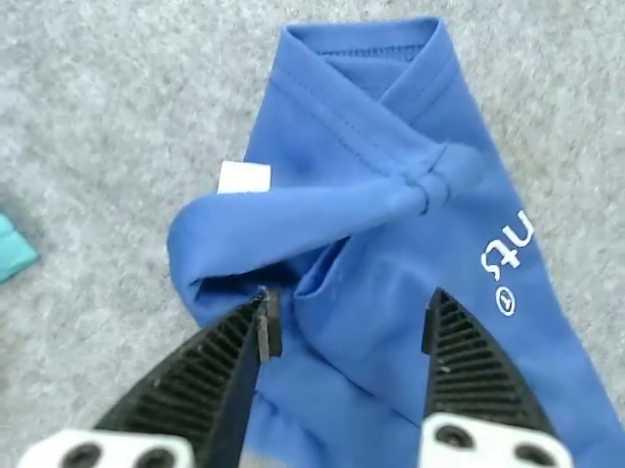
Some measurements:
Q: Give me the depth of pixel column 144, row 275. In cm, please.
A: Its depth is about 17.0 cm.
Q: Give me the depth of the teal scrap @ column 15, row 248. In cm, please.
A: Its depth is about 15.3 cm.
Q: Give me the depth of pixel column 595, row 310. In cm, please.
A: Its depth is about 21.1 cm.
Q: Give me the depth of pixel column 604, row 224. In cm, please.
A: Its depth is about 20.8 cm.
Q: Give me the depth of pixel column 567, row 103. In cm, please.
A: Its depth is about 19.7 cm.
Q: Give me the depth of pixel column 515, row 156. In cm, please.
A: Its depth is about 19.5 cm.
